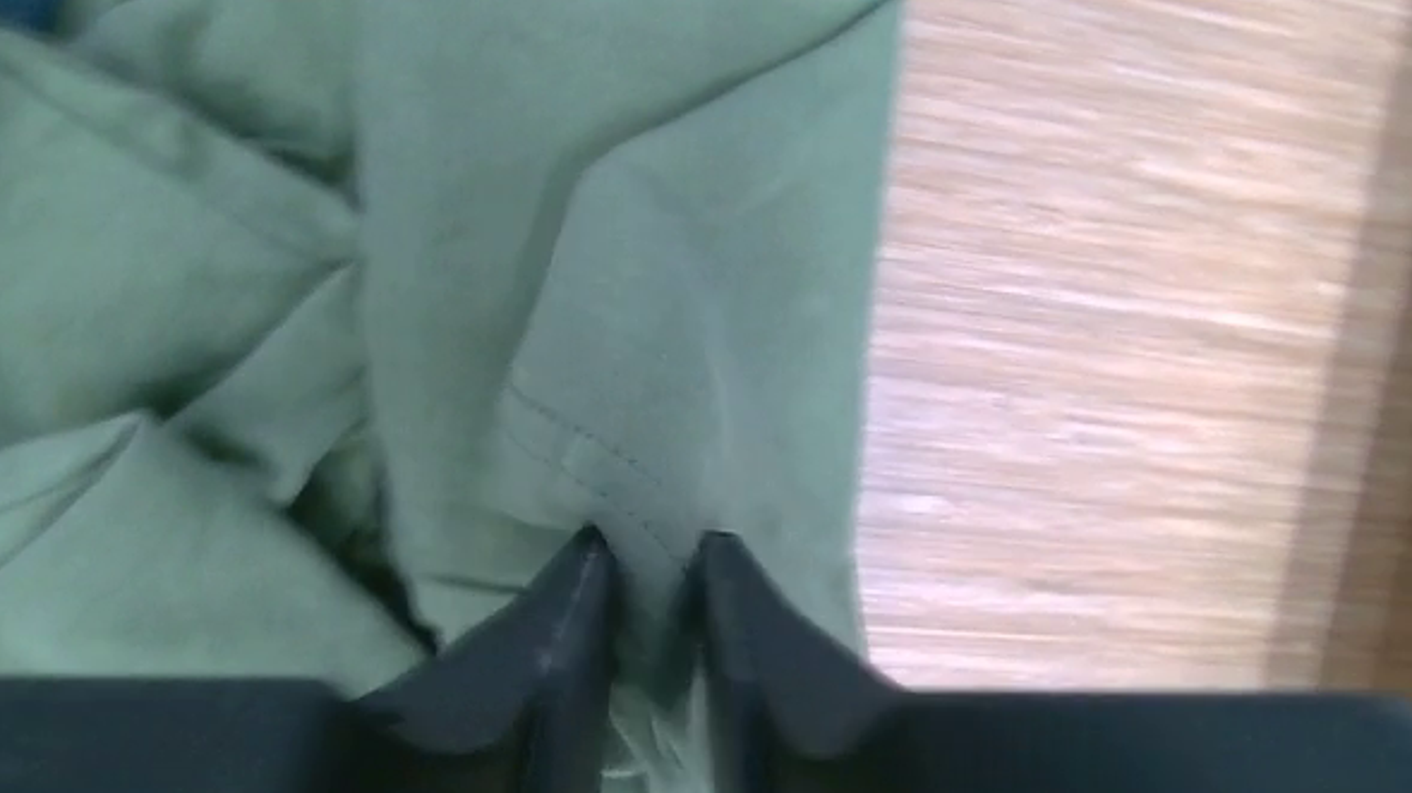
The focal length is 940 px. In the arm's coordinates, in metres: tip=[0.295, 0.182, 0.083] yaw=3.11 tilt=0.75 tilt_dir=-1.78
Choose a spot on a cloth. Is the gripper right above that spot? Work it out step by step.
Cloth: pixel (413, 221)
Spot straight below the gripper: (652, 555)
Error right in the picture ≈ -0.038 m
Error up in the picture ≈ 0.053 m
Picture right, in the arm's axes = (cos(yaw), sin(yaw)) = (cos(3.11), sin(3.11)) = (-1.000, 0.032)
Picture up, in the arm's axes = (-sin(yaw), cos(yaw)) = (-0.032, -1.000)
Move = error right * picture right + error up * picture up = -0.038 * (-1.000, 0.032) + 0.053 * (-0.032, -1.000) = (0.036, -0.054) m
New position = tip + move = (0.295, 0.182) + (0.036, -0.054) = (0.331, 0.128) m
Distance to move = sqrt(0.036^2 + (-0.054)^2) = 0.065 m
Lined up (within 0.02 m)? 0.065 >= 0.02, so no
